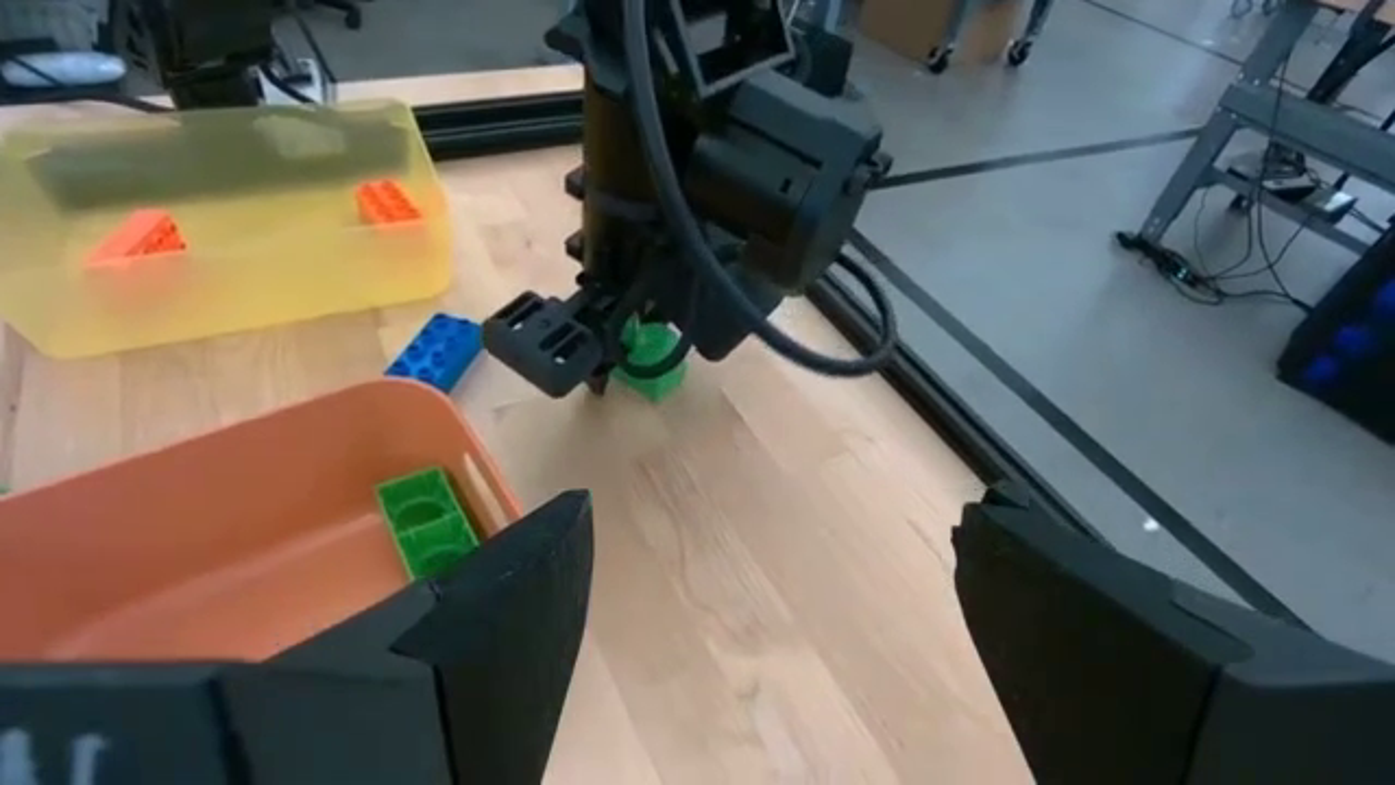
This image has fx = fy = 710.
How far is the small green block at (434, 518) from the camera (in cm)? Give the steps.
Real size ≈ 3.2 cm
Opposite edges: (396, 535), (462, 506)
Apparent size = √((462 - 396)² + (535 - 506)²) = 72 px
Depth = focal length · real size / apparent size = 710 · 3.2 / 72 = 31.6 cm
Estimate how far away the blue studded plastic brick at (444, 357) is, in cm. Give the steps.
Real size ≈ 3.5 cm
Opposite edges: (415, 337), (463, 371)
Apparent size = √((463 - 415)² + (371 - 337)²) = 59 px
Depth = focal length · real size / apparent size = 710 · 3.5 / 59 = 42.1 cm
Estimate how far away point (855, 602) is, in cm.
36.1
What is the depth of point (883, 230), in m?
2.284
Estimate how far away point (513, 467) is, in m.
0.395
